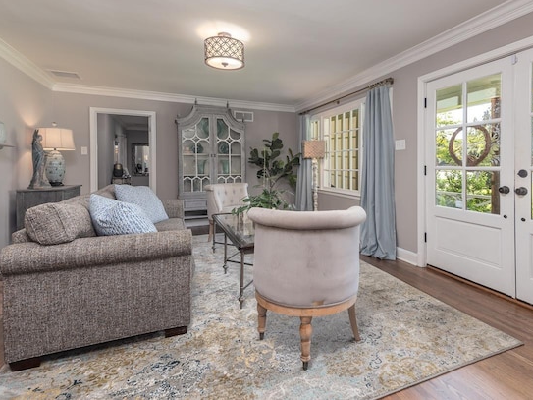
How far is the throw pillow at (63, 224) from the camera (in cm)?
165.0
